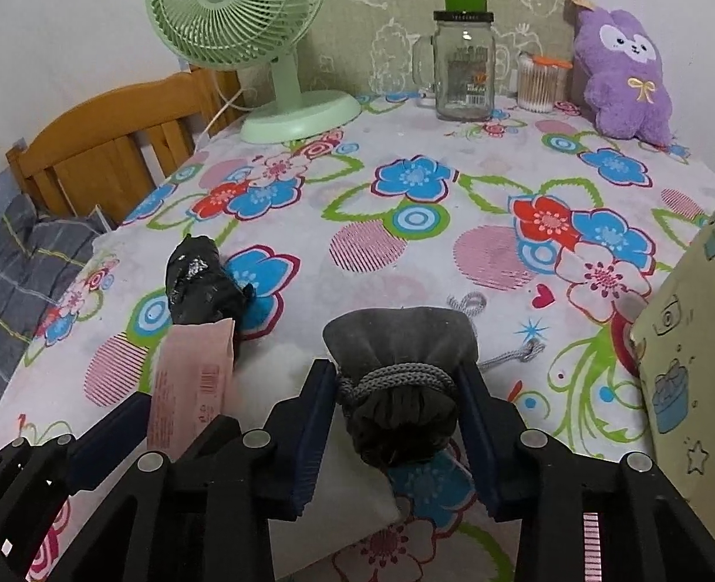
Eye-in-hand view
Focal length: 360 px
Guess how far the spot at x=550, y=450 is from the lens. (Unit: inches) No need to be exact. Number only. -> 3
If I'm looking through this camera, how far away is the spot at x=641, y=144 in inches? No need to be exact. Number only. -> 13
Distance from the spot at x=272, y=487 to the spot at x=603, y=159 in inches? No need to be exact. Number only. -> 16
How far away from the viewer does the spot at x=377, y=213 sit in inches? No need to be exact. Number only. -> 11
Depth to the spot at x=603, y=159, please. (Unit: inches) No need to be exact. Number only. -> 12
